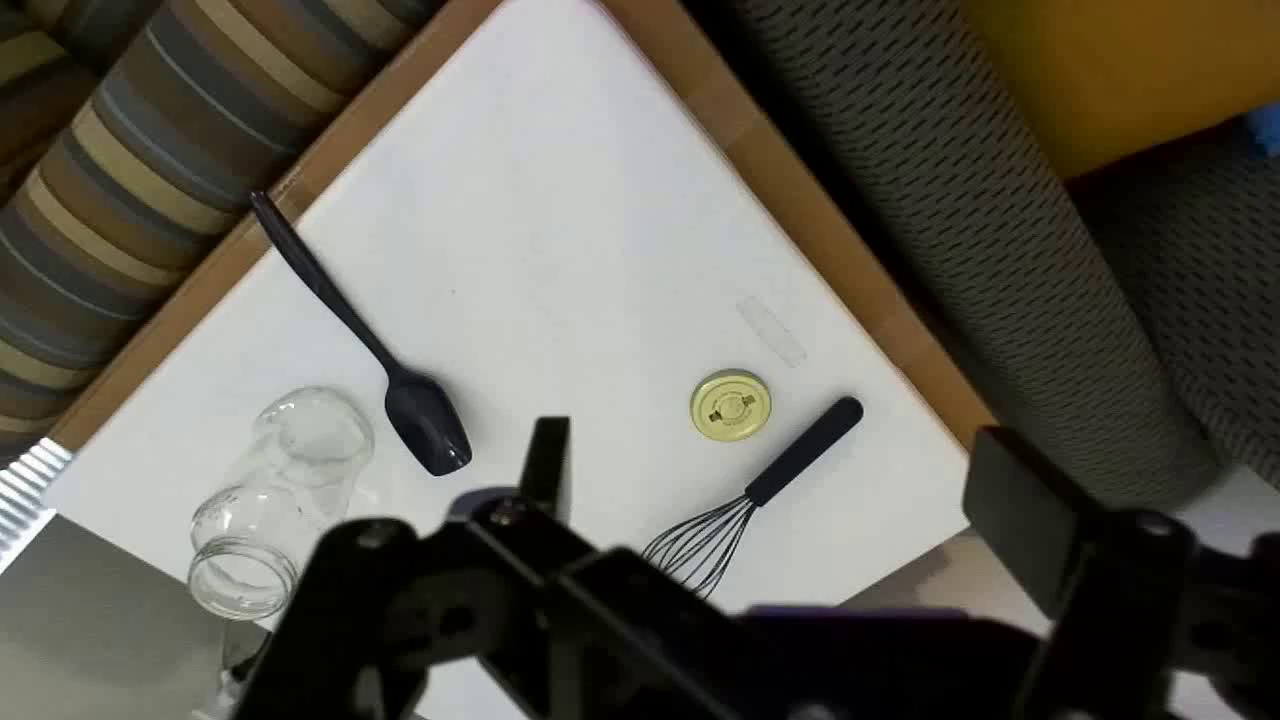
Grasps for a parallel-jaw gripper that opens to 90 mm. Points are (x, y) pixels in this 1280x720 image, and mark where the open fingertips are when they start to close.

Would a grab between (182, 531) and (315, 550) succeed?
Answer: Yes

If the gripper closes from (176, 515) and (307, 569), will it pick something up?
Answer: Yes

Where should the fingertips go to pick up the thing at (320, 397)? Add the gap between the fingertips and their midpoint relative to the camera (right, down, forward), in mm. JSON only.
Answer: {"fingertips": [[176, 512], [312, 561]], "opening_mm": 86, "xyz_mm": [-250, 111, 466]}

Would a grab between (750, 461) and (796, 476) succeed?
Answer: Yes

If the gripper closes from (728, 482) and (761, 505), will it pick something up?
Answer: No

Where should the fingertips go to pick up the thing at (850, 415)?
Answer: [[779, 418], [843, 451]]

